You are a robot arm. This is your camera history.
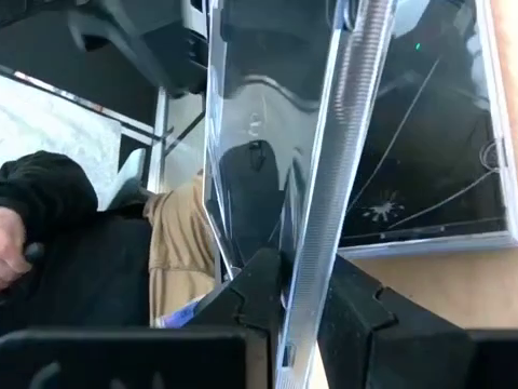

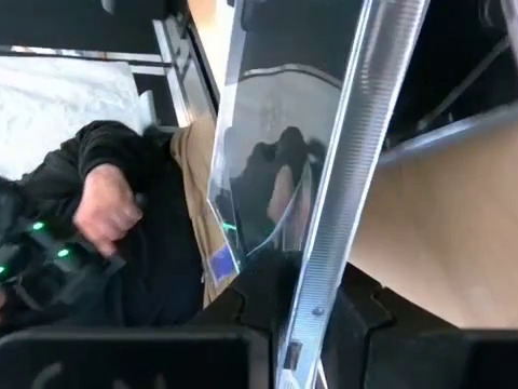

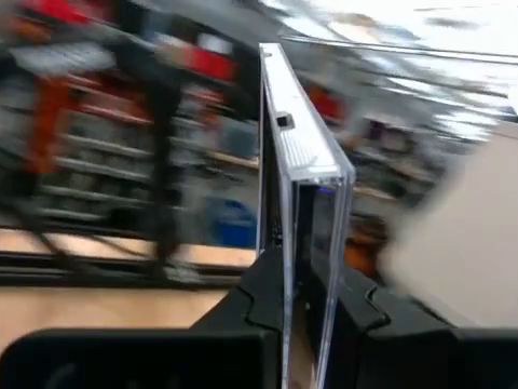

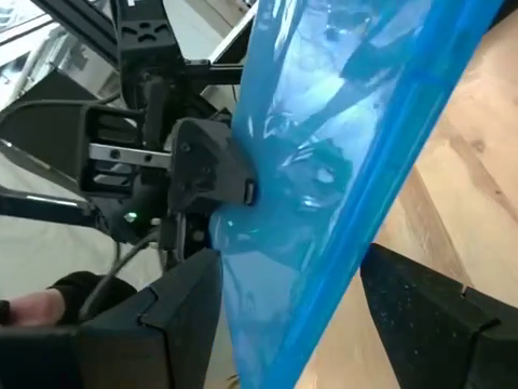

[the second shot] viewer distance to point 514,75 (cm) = 8.1
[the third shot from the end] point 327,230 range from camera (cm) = 7.3
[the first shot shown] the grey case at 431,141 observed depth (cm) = 13.9
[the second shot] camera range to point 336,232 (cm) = 7.3
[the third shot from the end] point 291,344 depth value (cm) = 8.2
